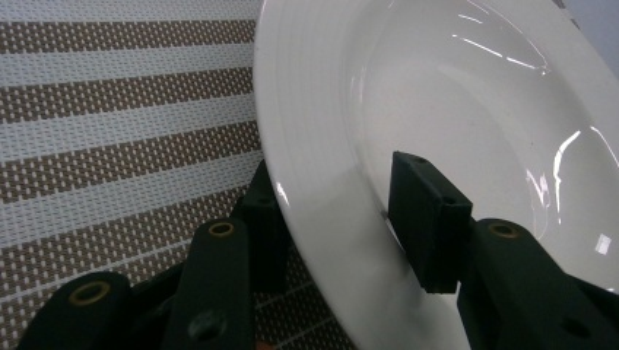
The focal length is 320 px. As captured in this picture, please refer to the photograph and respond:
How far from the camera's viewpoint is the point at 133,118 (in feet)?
0.327

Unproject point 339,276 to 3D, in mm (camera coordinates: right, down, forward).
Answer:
(6, 22, 68)

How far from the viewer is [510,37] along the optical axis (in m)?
0.165

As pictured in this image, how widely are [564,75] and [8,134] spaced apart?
237 millimetres

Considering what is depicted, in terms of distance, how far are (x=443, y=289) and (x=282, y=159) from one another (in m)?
0.048

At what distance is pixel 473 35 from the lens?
161 millimetres

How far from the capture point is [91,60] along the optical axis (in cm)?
10.1

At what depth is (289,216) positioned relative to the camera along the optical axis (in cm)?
6.7

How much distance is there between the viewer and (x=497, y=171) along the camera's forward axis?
151 mm

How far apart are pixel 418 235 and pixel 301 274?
0.044 m

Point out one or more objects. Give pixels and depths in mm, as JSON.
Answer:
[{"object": "mat", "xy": [110, 131], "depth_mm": 96}]

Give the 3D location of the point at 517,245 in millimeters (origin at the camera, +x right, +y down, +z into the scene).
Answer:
(41, 14, 61)

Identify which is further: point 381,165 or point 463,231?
point 381,165

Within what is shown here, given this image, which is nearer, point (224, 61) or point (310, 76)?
point (310, 76)

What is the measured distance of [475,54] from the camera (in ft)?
0.539

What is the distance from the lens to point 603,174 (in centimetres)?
15.5

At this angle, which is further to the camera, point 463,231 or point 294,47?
point 294,47

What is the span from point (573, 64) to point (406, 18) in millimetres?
103
